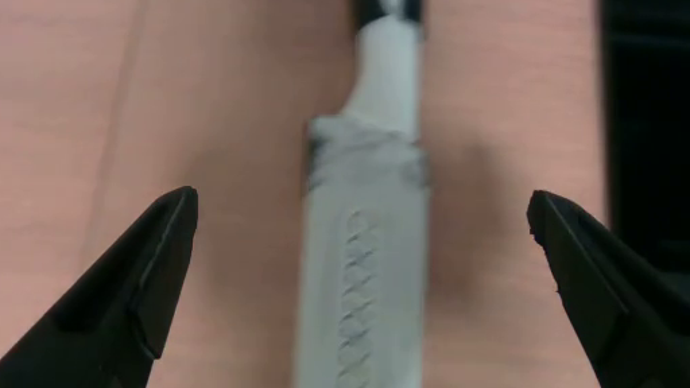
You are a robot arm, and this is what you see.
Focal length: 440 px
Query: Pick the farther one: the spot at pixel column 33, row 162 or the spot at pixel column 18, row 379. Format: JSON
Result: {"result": "spot at pixel column 33, row 162"}
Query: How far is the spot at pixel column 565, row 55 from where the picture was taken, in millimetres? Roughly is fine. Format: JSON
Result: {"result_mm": 196}
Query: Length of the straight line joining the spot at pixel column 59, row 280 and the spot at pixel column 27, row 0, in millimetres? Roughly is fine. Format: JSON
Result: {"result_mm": 131}
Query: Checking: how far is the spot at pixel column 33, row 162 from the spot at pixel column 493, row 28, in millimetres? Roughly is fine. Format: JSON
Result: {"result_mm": 211}
